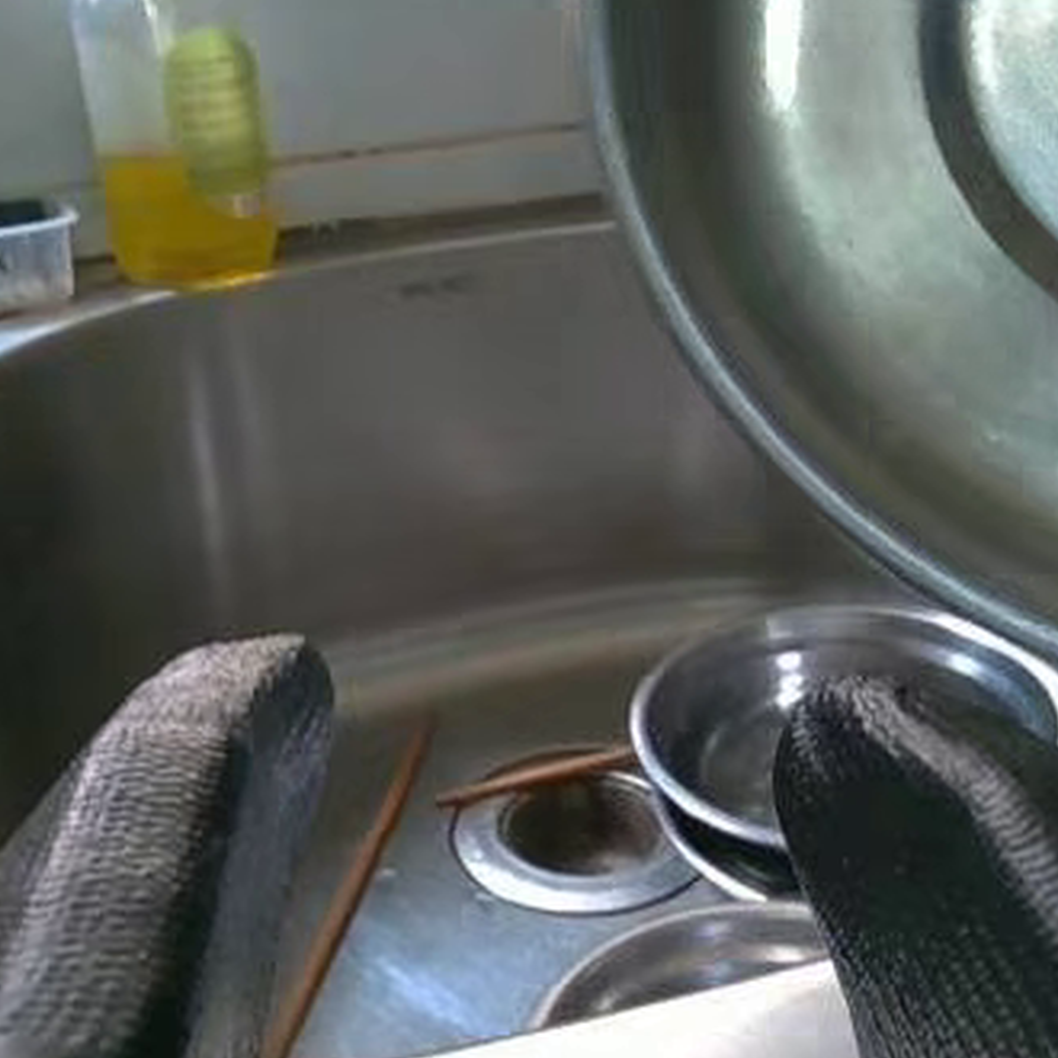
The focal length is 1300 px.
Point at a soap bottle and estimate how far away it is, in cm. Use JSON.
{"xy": [171, 75], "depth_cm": 51.4}
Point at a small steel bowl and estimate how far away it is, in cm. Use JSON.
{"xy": [710, 710], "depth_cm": 54.3}
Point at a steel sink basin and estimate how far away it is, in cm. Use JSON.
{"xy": [440, 460], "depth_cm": 60.3}
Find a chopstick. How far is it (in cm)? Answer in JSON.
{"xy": [363, 870], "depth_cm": 51.2}
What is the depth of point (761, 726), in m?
0.54
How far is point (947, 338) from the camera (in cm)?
17.7
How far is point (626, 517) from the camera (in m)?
0.64
